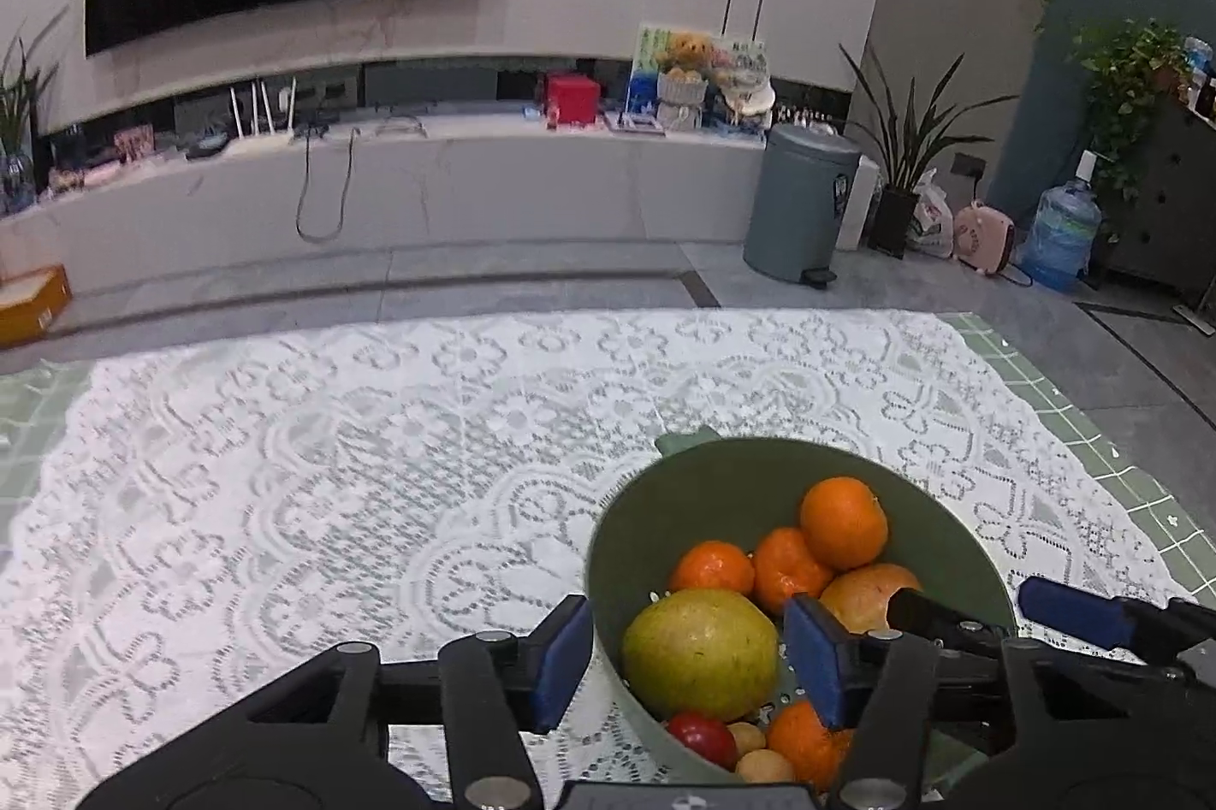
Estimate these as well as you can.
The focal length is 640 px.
Operator: How wide is the large round orange at <844, 524> where the fingers would close on it, in m? No need to be exact. Just the number.
Robot: 0.04
Operator: Distance of the dark green round bowl at <734, 489> from the lens, in m? No need to be exact. Just the number.
Robot: 0.34
